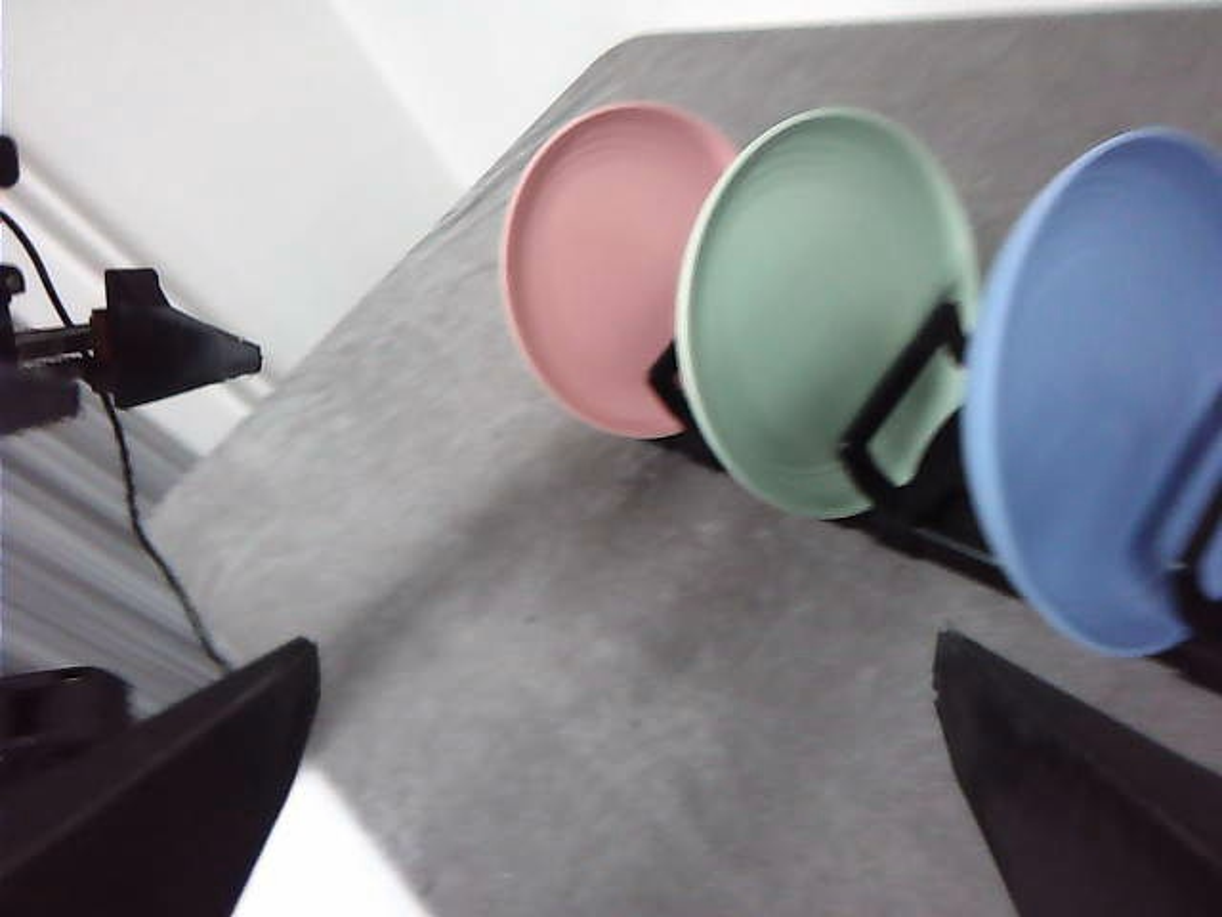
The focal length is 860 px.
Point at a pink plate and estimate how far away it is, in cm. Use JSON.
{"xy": [608, 199], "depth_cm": 52.6}
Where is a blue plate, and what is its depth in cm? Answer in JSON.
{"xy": [1093, 415], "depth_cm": 35.4}
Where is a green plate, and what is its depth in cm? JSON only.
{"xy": [829, 239], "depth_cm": 43.7}
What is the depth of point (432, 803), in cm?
48.9
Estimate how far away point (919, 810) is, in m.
0.371
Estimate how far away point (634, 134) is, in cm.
51.9
